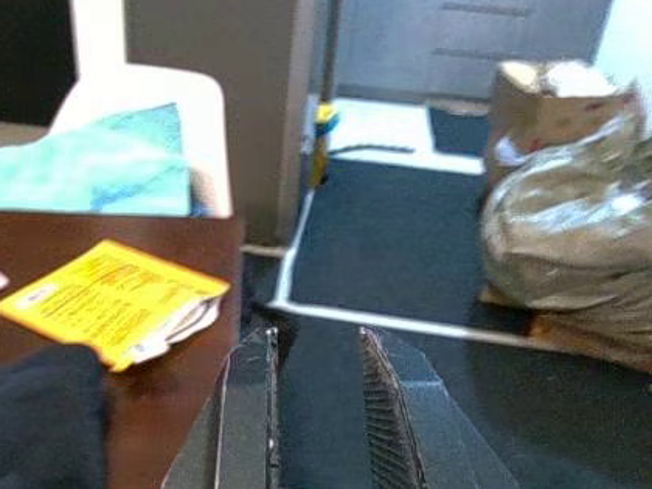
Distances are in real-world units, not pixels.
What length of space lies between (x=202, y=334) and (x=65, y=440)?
145mm

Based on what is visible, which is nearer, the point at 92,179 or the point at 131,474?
the point at 131,474

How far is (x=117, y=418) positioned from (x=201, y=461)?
31.6 cm

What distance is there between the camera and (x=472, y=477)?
0.245ft

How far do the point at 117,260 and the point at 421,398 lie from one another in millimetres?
468

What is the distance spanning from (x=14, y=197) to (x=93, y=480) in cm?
54.0

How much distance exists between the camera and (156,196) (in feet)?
2.64

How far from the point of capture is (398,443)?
81 mm

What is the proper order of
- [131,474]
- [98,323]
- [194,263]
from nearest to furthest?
1. [131,474]
2. [98,323]
3. [194,263]

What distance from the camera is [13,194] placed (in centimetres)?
74.6

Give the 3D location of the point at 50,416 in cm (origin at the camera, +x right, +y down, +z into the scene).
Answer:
(-14.1, 8.9, 31.0)

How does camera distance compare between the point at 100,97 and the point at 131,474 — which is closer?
the point at 131,474

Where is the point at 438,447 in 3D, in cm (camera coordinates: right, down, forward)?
(1.3, 2.5, 7.8)

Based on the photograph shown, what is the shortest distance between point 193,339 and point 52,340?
0.10 metres

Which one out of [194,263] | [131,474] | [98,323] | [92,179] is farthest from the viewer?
[92,179]

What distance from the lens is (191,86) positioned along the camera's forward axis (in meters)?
0.95

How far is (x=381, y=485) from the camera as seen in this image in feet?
0.29

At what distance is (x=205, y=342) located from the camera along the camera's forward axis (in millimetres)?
433

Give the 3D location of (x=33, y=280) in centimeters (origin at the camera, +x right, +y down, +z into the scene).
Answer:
(-23.4, 2.9, 48.5)

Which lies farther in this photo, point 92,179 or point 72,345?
point 92,179

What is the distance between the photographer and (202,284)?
0.48 metres

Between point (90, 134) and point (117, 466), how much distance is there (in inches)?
26.58

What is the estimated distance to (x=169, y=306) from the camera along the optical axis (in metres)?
0.45
